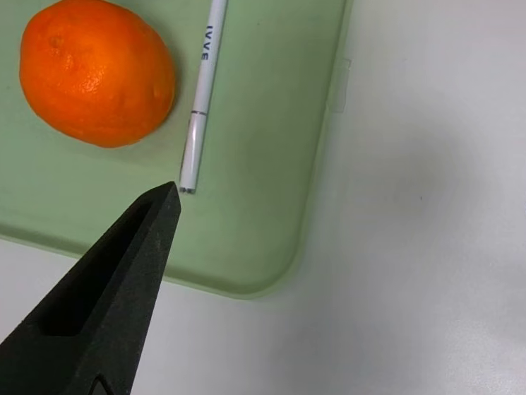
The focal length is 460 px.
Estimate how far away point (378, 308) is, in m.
0.25
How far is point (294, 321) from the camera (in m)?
0.26
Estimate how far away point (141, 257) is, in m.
0.09
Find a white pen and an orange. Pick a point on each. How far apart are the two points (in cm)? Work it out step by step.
White pen: at (210, 39), depth ≈ 26.4 cm
Orange: at (97, 66), depth ≈ 21.1 cm
Offset across the image ≈ 5.2 cm
Depth offset = 26.4 - 21.1 = 5.3 cm
Total distance = √(offset across the image² + depth offset²) = √(5.2² + 5.3²) = 7.4 cm
